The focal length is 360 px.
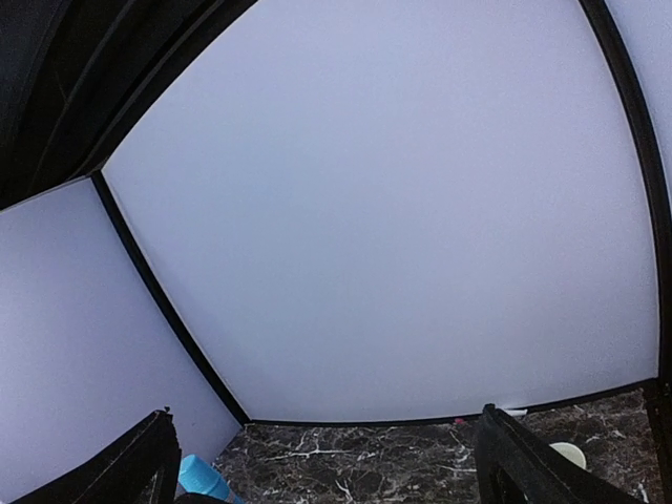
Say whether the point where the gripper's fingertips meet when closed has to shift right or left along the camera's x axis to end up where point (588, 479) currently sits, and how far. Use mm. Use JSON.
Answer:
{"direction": "right", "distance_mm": 54}

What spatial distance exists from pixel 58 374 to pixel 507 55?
115.9 centimetres

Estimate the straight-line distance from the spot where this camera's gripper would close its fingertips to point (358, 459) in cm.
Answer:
76.2

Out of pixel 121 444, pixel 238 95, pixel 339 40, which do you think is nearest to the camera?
pixel 121 444

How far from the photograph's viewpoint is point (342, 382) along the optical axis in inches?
32.74

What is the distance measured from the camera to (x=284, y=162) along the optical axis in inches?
25.87

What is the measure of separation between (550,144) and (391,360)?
52.6 cm

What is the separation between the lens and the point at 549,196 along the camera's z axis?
0.48 meters

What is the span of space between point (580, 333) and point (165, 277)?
1.04 meters

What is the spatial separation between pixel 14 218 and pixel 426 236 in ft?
3.32

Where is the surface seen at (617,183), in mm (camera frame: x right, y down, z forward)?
(441, -105, 414)

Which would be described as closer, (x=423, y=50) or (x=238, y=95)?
(x=423, y=50)

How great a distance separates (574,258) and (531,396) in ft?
1.03

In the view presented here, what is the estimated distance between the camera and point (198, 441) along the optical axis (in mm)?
977

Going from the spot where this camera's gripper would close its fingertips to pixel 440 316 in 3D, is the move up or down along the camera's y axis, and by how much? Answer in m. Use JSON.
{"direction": "down", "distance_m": 0.067}

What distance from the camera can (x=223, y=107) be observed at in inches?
26.14

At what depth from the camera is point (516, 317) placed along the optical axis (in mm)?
577

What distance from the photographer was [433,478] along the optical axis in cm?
58.1

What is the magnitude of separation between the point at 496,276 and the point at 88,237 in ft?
3.39

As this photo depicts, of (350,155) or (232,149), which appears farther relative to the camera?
(232,149)

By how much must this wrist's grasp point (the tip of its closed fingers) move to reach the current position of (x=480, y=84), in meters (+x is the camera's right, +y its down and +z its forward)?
(0.224, -0.298, 0.361)

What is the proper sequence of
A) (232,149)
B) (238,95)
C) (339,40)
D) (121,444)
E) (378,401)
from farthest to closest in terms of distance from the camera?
(378,401)
(232,149)
(238,95)
(339,40)
(121,444)

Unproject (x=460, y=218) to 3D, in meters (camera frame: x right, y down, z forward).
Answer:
(0.217, -0.055, 0.556)

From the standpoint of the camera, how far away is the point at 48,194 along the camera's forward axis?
0.81m

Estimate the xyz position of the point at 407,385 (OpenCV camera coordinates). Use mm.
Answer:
(180, 294, 748)

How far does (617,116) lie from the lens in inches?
14.81

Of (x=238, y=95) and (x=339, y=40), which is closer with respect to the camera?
(x=339, y=40)
